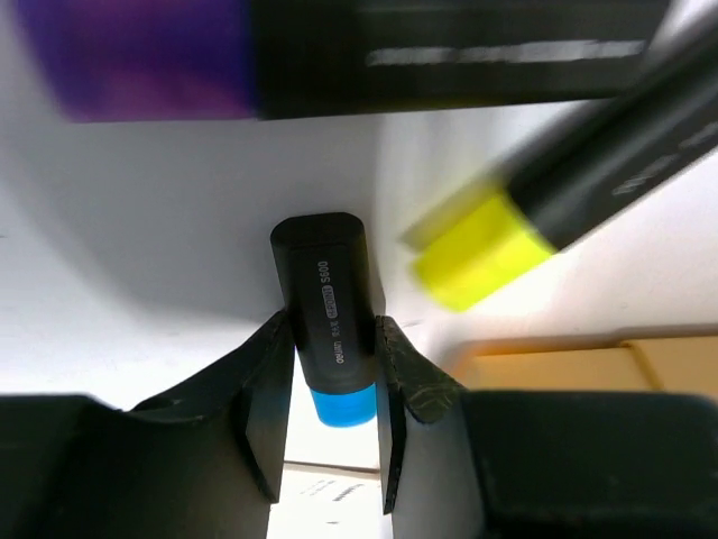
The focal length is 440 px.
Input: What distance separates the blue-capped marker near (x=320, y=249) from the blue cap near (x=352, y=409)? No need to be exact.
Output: 70 mm
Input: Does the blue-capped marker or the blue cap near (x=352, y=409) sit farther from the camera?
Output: The blue cap
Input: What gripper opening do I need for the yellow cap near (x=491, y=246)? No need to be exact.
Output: 21 mm
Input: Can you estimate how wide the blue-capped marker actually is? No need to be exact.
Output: 24 mm
